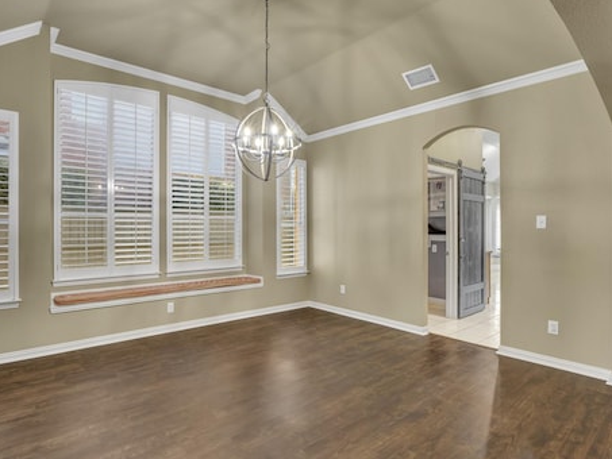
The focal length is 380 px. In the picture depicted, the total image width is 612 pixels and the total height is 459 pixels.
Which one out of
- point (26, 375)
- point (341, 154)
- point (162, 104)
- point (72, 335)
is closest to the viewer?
point (26, 375)

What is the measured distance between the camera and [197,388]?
10.3ft

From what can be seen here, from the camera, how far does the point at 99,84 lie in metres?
4.20

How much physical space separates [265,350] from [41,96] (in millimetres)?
3570

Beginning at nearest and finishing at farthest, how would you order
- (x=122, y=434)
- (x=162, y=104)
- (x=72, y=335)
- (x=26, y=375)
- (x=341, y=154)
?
(x=122, y=434) < (x=26, y=375) < (x=72, y=335) < (x=162, y=104) < (x=341, y=154)

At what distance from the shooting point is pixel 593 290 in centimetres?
367

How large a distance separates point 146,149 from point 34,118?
1249 millimetres

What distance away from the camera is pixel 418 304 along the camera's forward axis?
4926 mm

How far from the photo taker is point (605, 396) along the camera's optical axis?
3.27 metres

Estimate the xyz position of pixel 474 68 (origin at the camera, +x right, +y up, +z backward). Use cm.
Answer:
(171, 166, -405)

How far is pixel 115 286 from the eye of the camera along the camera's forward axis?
4378 mm

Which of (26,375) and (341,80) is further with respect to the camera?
(341,80)

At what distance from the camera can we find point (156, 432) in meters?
2.44

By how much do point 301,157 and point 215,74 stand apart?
6.55 ft

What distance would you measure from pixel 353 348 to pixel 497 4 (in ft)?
11.6

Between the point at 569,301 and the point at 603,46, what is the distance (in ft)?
7.90

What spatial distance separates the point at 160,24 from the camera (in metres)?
3.77

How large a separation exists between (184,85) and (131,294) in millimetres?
2828

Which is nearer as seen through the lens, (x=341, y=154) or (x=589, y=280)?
(x=589, y=280)

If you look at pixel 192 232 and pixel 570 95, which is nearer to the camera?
pixel 570 95

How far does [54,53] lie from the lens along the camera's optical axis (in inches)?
152

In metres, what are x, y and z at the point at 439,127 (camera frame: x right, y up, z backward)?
(1.57, 1.22, -4.67)

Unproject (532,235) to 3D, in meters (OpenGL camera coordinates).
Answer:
(2.25, -0.06, -4.00)
